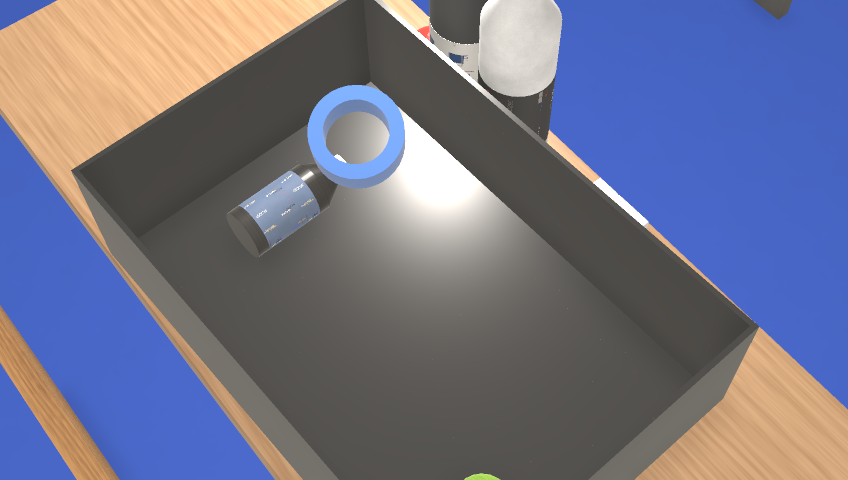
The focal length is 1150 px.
### Could you tell me whether the bottle @ column 282, row 207 would fit into a gap 0.029 m wide? Yes or no?
no

### To pick up the roll of tape, how wide is it across? No need to be exact.
0.1 m

### Tell me the distance from the viewpoint to the bottle @ column 282, row 207. No need to be exact.
1.3 m

